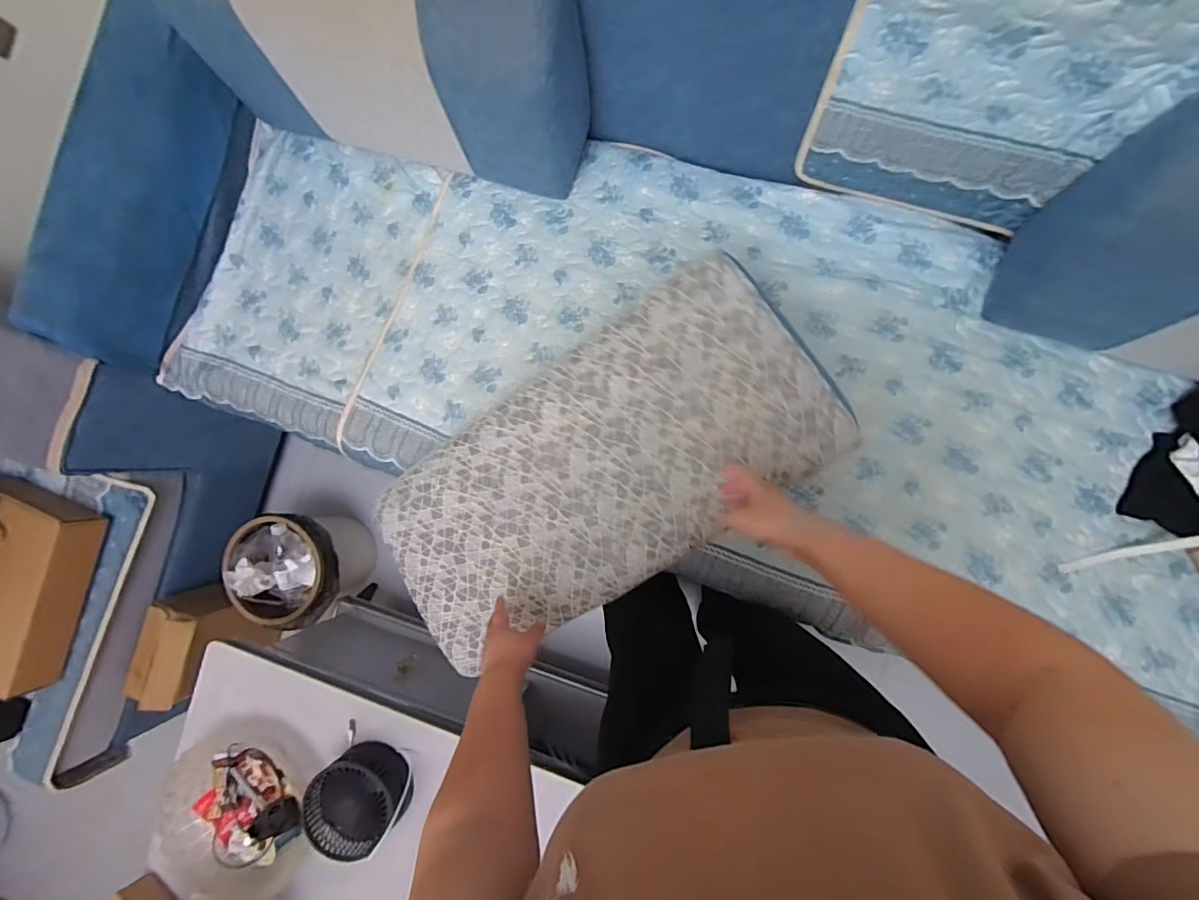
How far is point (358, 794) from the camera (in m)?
0.832
